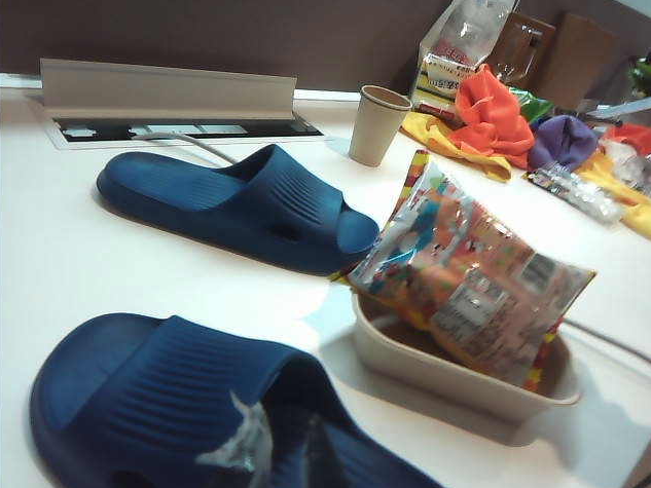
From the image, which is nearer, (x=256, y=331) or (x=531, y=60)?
(x=256, y=331)

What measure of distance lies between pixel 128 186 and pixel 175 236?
61 millimetres

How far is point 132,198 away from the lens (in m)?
0.43

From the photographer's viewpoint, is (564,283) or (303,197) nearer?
(564,283)

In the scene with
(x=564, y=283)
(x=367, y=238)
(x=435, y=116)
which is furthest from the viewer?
(x=435, y=116)

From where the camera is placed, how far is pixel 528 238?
657mm

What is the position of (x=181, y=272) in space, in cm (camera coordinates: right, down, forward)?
(-12.3, 2.5, 40.0)

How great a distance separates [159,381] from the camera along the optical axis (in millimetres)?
244

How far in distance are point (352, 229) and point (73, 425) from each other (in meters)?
0.32

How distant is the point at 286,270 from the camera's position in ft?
1.46

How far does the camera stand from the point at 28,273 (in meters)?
0.35

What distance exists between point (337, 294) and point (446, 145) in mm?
506

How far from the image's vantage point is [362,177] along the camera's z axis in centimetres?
66.9

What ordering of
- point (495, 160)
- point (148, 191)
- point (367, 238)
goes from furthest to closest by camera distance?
point (495, 160) > point (367, 238) > point (148, 191)

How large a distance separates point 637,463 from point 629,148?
88.8 cm

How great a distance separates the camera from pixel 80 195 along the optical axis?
1.463 feet

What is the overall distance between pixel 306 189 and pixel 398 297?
5.98 inches

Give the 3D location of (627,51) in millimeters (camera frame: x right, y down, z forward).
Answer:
(1013, -645, 1553)

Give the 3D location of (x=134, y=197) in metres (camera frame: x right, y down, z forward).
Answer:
(-0.174, -0.042, 0.430)

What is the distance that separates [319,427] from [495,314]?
0.506 ft

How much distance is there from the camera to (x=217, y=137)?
63.8 cm

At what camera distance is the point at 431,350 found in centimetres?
39.2

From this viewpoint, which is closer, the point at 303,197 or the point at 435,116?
the point at 303,197
